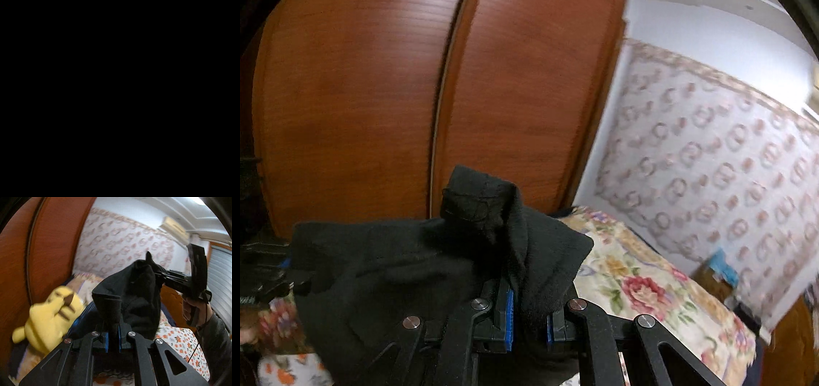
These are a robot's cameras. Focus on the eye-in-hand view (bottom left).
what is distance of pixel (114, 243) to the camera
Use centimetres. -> Maybe 163cm.
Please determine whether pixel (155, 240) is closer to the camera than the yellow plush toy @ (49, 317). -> no
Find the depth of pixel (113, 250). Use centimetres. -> Its depth is about 171cm.
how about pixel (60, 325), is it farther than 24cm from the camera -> yes
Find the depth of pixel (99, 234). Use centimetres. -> Close to 153cm.
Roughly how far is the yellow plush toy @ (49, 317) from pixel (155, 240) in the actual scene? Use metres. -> Roughly 2.15m.
